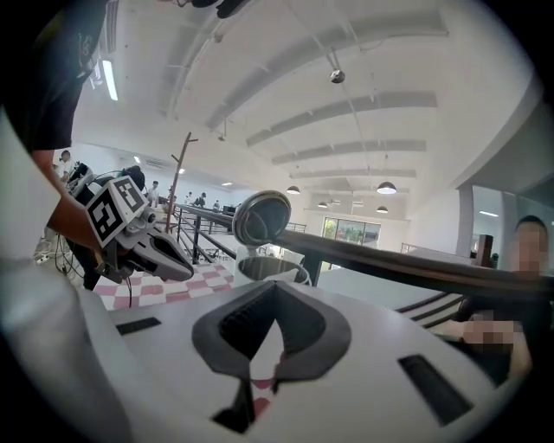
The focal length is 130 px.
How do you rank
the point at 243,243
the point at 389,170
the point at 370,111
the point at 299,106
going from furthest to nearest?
the point at 389,170 > the point at 299,106 > the point at 370,111 > the point at 243,243

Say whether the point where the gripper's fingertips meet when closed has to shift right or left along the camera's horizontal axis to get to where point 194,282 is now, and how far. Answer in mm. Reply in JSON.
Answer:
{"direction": "left", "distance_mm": 361}

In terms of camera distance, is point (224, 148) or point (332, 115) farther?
point (224, 148)

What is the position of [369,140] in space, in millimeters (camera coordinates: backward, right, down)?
(-3028, 2678, -2270)

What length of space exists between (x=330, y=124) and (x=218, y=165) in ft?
12.776

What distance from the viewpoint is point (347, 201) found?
5.541 metres

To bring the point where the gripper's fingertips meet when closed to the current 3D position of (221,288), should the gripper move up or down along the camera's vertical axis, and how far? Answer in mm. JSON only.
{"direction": "down", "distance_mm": 248}

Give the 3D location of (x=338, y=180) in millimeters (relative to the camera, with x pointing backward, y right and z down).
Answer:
(-5564, 2804, -1720)

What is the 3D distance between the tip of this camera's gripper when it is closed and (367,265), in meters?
0.348

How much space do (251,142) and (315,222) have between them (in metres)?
4.405

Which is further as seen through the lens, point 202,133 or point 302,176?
point 302,176

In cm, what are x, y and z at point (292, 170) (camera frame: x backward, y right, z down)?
(-579.8, 64.7, -216.6)

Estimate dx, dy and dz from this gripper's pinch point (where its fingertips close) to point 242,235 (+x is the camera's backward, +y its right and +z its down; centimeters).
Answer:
(-13.8, -6.1, -1.8)

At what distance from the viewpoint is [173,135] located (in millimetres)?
2950

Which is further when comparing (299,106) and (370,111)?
(299,106)

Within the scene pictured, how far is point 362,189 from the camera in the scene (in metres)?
5.026

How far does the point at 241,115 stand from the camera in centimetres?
303.9

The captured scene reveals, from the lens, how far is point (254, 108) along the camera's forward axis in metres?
2.783

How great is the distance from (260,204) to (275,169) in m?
5.794

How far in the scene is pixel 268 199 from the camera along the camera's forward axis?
0.235m

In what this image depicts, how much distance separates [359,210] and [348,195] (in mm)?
875

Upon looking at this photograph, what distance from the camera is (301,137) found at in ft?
12.321

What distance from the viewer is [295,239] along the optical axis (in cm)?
49.4

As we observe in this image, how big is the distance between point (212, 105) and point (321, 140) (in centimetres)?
336.4

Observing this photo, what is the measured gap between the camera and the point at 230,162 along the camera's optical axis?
4553 mm

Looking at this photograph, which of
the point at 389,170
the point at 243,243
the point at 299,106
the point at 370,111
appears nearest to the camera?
the point at 243,243

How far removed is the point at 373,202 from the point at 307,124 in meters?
4.341
